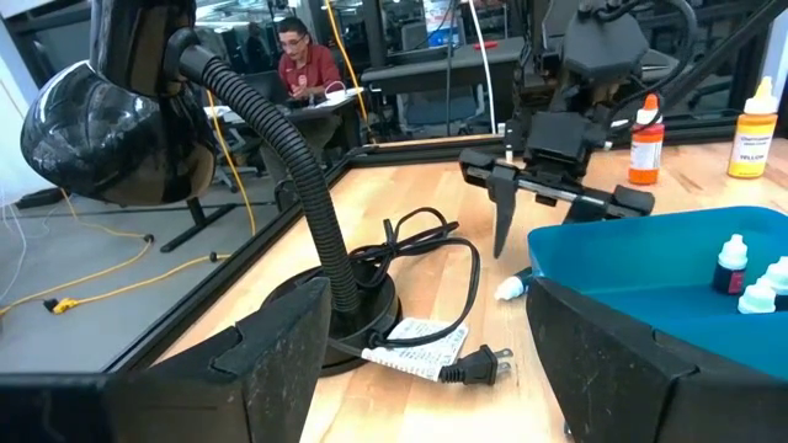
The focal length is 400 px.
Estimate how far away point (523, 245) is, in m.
0.44
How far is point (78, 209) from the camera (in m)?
4.10
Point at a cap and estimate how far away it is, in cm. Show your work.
Position in the image: (761, 105)
Edge pixels: (760, 81), (760, 113)
Size in the image = 113 - 81 = 32 px
Real size ≈ 3.9 cm
Distance = focal length × real size / size in the image = 400 × 3.9 / 32 = 48.8 cm
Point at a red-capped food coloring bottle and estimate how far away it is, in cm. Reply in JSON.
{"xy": [647, 137], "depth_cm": 50.7}
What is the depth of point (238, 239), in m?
2.84
